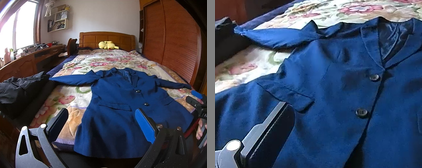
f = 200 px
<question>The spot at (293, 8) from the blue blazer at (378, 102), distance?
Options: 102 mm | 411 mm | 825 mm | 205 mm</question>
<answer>825 mm</answer>
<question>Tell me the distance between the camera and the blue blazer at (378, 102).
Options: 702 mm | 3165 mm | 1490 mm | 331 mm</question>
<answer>331 mm</answer>
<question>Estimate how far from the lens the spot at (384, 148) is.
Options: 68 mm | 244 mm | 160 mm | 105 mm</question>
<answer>244 mm</answer>
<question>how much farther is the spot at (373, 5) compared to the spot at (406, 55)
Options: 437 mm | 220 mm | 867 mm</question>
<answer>437 mm</answer>
